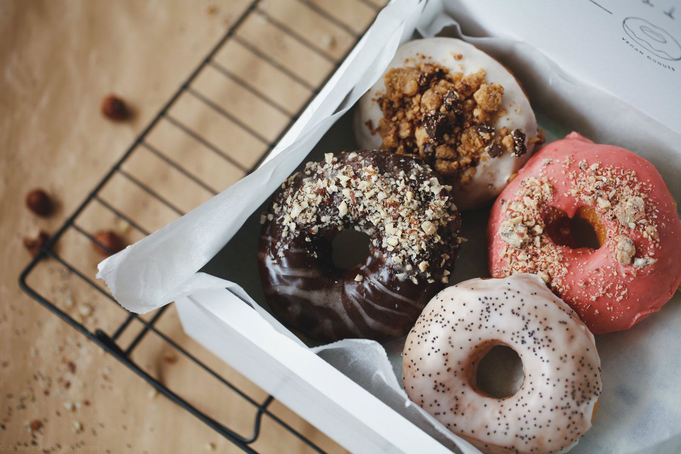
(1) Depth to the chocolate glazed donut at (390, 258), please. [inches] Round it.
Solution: 15 in.
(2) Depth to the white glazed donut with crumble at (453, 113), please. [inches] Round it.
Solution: 15 in.
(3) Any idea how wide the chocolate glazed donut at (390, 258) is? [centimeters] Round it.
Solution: 9 cm.
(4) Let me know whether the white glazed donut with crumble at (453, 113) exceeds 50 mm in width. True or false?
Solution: True.
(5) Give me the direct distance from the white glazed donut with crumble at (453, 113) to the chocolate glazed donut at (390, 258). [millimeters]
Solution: 73 mm.
